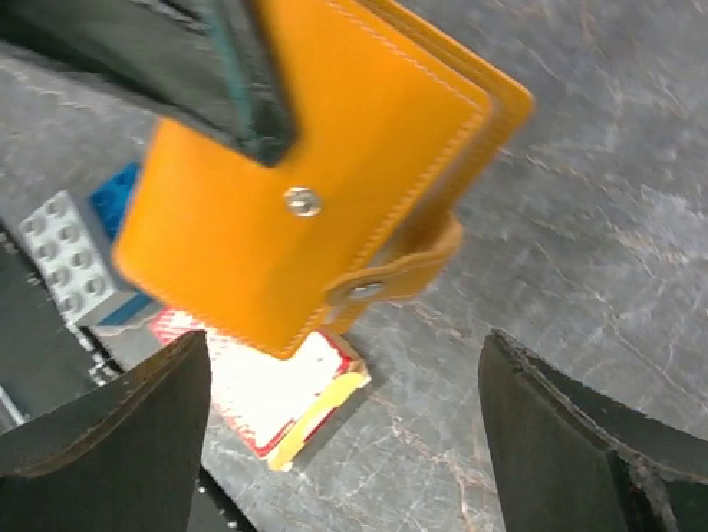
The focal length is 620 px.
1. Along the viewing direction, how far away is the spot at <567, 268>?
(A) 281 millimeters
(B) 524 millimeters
A
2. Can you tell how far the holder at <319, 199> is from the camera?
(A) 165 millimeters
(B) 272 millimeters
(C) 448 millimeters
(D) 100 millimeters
A
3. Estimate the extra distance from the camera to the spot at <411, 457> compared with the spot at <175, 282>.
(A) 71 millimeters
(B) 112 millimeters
B
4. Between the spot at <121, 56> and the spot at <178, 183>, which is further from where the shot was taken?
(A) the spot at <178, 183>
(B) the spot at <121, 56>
A
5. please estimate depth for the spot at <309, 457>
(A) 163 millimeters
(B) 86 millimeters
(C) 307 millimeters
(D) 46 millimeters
C
